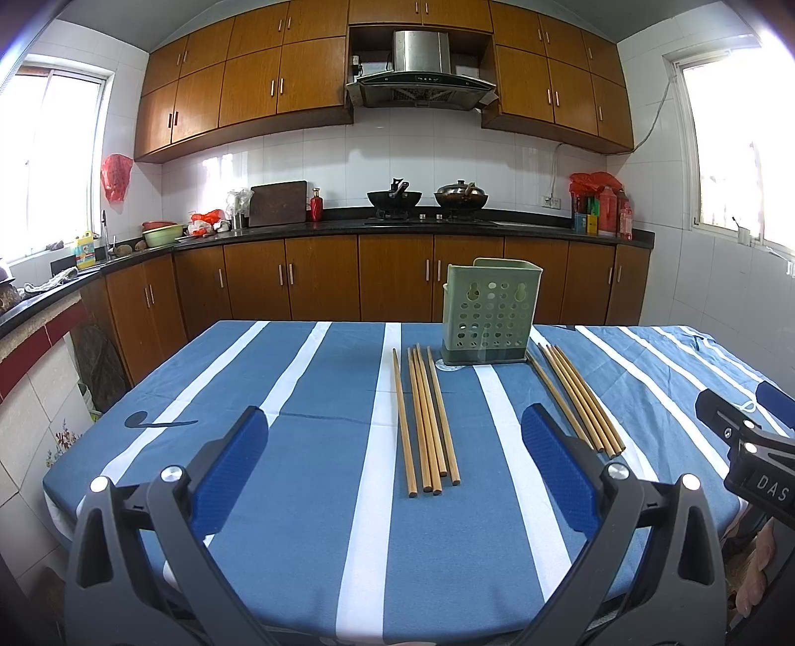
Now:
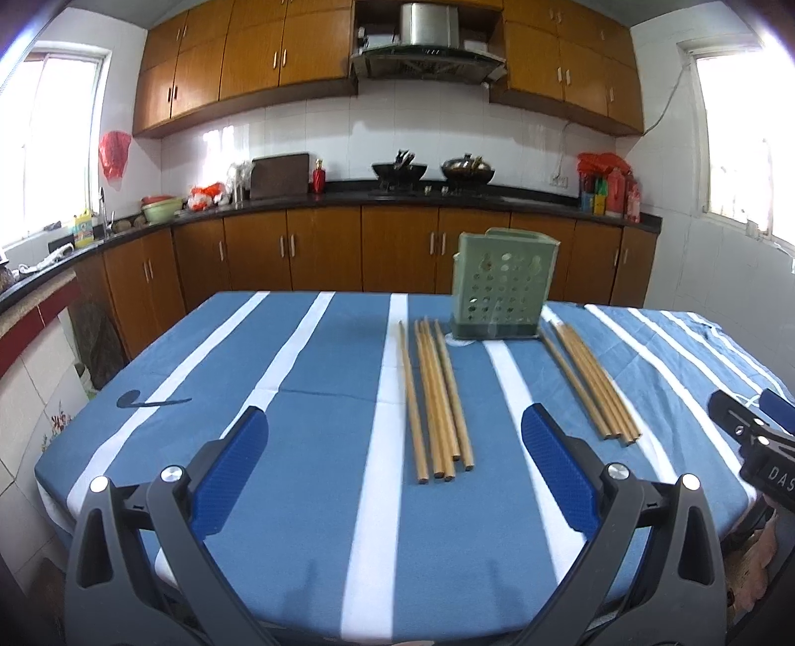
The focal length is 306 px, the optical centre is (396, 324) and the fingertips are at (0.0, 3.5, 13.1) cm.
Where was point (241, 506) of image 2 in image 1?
[241, 509]
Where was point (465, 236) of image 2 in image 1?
[453, 267]
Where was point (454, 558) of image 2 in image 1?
[443, 563]
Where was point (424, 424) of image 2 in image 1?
[414, 444]
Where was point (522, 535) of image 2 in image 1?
[517, 541]
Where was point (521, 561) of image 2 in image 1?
[519, 565]
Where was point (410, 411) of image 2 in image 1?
[401, 432]
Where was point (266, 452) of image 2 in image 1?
[265, 457]
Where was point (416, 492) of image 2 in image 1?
[406, 504]
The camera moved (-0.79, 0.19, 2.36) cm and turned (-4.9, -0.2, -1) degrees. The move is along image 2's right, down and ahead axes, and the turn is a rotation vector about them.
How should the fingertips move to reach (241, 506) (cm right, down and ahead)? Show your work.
Same point in image 1: (241, 509)
Lens distortion: too large to triangulate
Estimated depth ~ 17.0 cm
Right of the camera ~ -11.1 cm
Down from the camera ~ 13.0 cm
Offset = (right, down, depth) - fingertips = (-11.1, 13.0, 17.0) - (0.0, 3.5, 13.1) = (-11.1, 9.5, 3.9) cm
Between the fingers? no
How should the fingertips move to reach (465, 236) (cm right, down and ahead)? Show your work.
Same point in image 1: (453, 267)
Lens distortion: small
Without the rotation = (453, 267) rotated by (4.9, 0.2, 1) degrees = (456, 240)
Parallax in x = 456 - 465 = -9 px, too small to triangulate
Estimated depth ~ 34.0 cm
Right of the camera ~ 8.1 cm
Down from the camera ~ -10.2 cm
Offset = (right, down, depth) - fingertips = (8.1, -10.2, 34.0) - (0.0, 3.5, 13.1) = (8.1, -13.7, 20.9) cm
Between the fingers? no
